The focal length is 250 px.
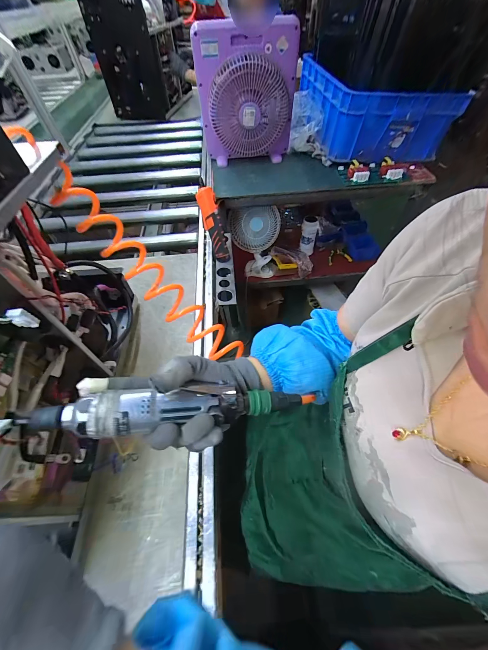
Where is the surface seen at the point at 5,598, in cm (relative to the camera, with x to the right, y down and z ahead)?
(-10.8, 12.4, 11.7)

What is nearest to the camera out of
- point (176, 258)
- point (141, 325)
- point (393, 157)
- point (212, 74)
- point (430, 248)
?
point (430, 248)

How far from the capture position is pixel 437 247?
21.0cm

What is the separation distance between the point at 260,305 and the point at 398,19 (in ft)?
3.326

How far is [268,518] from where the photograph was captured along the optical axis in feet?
1.458

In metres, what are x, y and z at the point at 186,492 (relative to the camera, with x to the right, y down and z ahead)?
(-0.088, 0.257, 0.391)

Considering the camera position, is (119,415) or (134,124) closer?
(119,415)

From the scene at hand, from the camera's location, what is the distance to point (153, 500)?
1.264 feet

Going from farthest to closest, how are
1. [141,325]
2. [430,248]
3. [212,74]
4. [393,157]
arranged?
[393,157] > [212,74] > [141,325] > [430,248]

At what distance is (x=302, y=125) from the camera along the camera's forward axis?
99.9cm

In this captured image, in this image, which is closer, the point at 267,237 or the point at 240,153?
the point at 240,153

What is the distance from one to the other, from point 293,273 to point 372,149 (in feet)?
1.700

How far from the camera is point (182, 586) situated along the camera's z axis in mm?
331

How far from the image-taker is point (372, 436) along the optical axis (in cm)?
23.2

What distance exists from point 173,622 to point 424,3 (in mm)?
1212

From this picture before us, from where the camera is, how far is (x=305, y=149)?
3.074ft

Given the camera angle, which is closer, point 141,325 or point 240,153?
point 141,325

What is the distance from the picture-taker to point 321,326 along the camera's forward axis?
1.157 ft

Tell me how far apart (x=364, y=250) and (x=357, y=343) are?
1.107 m

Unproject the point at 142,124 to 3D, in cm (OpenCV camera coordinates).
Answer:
(-52.1, -103.7, 130.1)

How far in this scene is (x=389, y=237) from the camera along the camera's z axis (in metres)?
1.273

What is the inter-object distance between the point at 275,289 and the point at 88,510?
1039mm

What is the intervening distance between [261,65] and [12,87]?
5.181 ft
